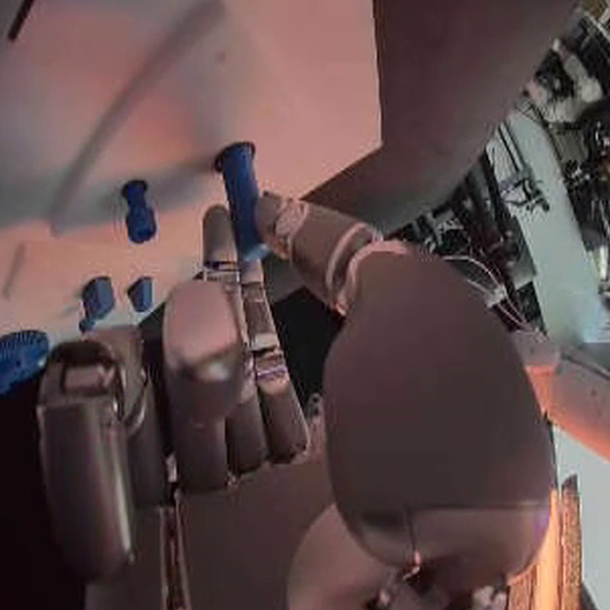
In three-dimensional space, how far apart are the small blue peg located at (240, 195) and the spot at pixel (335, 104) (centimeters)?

7.2

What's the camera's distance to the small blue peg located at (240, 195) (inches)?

4.6

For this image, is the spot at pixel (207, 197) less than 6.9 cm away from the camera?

no

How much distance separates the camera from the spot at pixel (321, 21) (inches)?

3.4

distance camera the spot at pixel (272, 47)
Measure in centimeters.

8.9

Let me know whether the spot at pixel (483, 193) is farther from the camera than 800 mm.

no

